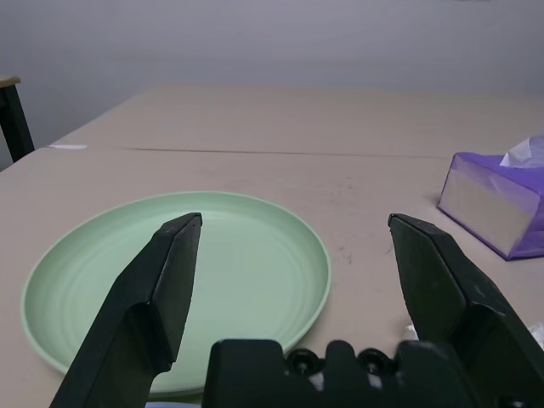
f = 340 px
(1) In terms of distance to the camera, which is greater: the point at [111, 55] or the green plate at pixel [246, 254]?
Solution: The point at [111, 55]
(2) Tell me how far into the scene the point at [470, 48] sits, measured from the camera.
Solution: 108.8 cm
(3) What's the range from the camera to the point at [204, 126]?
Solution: 61.7 cm
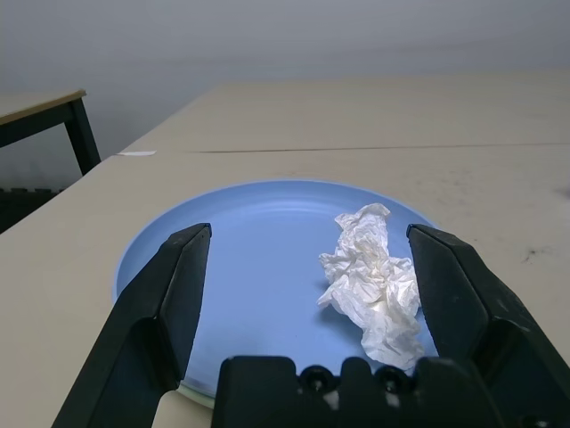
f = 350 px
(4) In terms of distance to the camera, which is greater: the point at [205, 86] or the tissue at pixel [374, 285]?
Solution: The point at [205, 86]
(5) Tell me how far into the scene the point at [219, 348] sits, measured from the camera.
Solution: 17.1 cm
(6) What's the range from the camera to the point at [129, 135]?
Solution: 155.5 cm
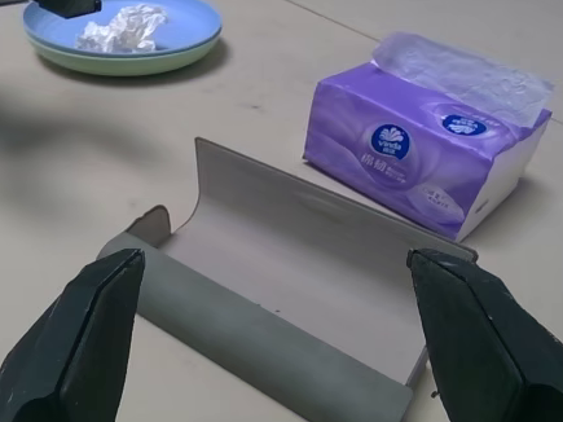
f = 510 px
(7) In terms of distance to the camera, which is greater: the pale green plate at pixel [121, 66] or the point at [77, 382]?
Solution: The pale green plate at pixel [121, 66]
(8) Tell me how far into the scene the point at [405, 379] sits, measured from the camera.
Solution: 22.9 cm
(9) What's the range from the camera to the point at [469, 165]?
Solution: 28.8 cm
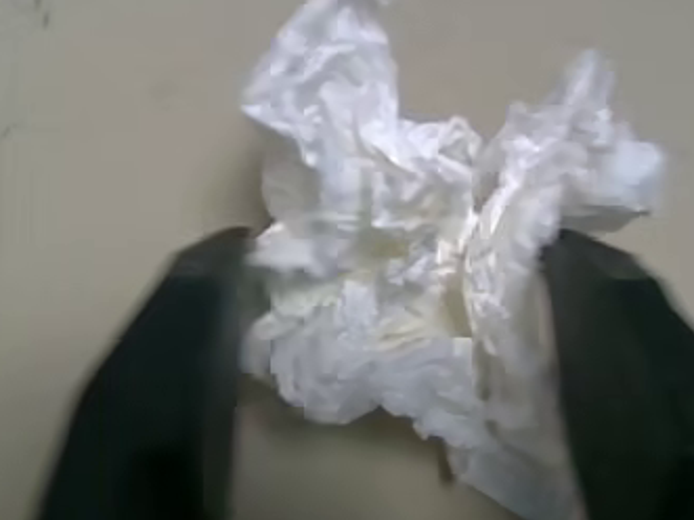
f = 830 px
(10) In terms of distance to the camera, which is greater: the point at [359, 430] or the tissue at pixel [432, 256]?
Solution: The point at [359, 430]
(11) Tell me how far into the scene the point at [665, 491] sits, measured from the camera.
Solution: 7.8 cm
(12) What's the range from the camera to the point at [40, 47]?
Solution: 17.5 cm
